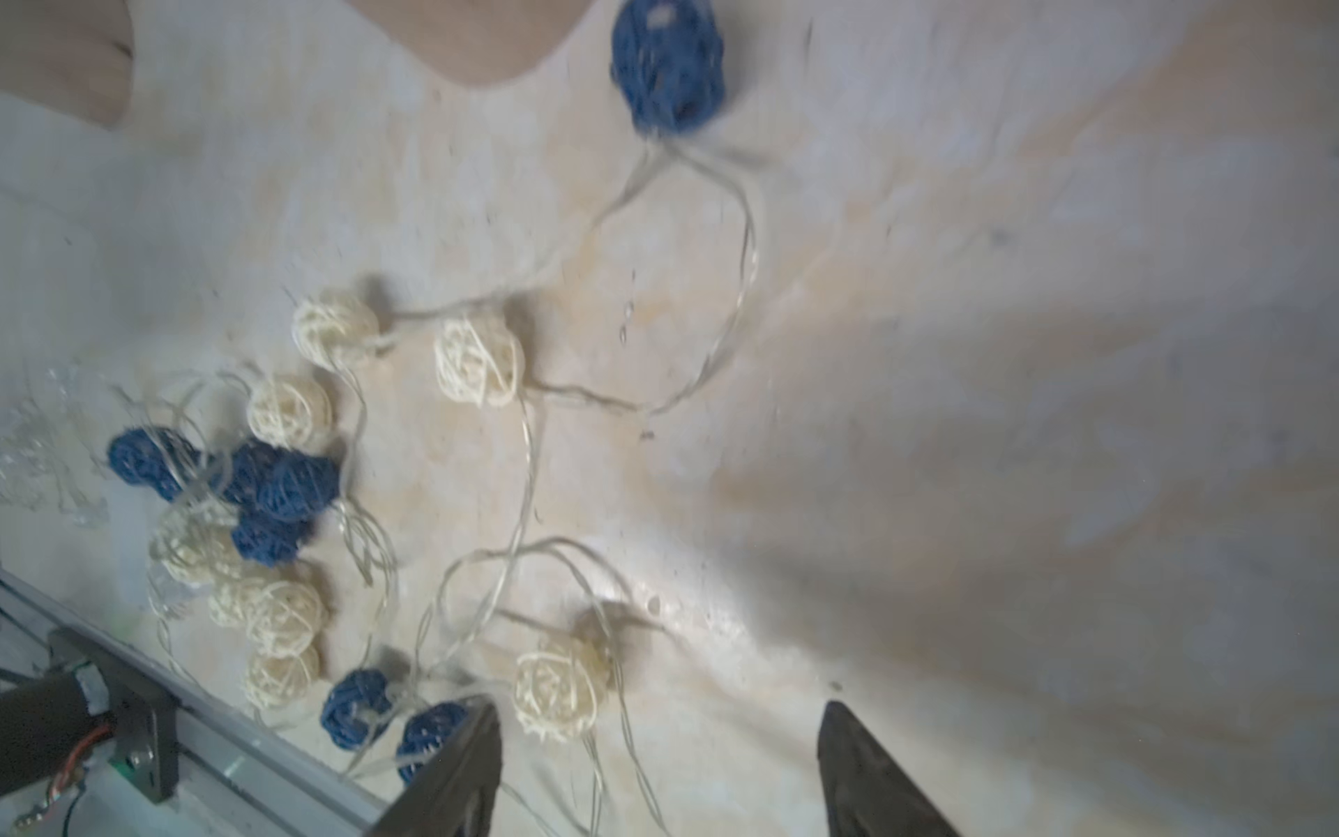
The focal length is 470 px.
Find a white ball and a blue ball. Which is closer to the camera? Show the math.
White ball: pixel (290, 416), depth ≈ 19.7 cm
Blue ball: pixel (667, 71), depth ≈ 10.8 cm
Compare the depths: 10.8 < 19.7
Closer: blue ball
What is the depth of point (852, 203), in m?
0.112
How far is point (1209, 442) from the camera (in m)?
0.089
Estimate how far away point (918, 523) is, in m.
0.112
